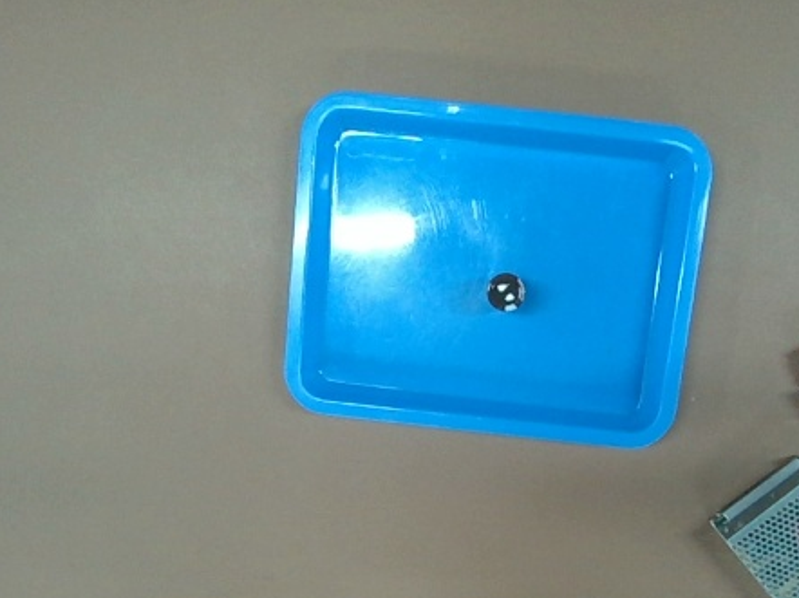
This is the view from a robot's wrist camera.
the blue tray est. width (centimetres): 33.1
